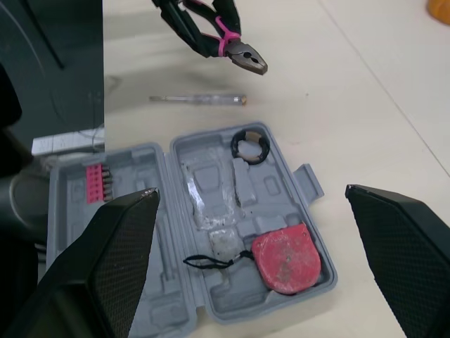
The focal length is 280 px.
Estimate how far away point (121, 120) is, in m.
0.357
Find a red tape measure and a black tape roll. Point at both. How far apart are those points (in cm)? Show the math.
Red tape measure: pixel (285, 257), depth: about 26.0 cm
Black tape roll: pixel (233, 147), depth: about 32.5 cm
Gap across the image: about 11.8 cm
Depth gap = 32.5 - 26.0 = 6.5 cm
Straight-line distance = sqrt(gap across the image^2 + depth gap^2) = sqrt(11.8^2 + 6.5^2) = 13.5 cm
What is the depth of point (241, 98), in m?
0.377
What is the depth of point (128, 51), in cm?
42.8
